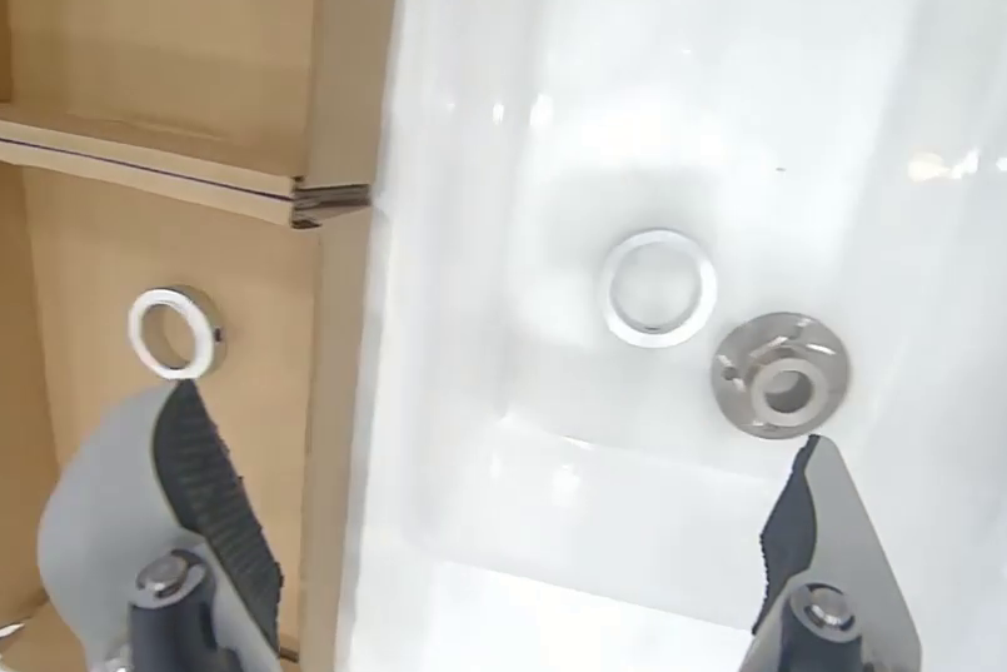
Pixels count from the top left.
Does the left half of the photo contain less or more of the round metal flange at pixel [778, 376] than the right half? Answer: Less.
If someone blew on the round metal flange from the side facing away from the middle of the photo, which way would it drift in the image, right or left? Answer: Left.
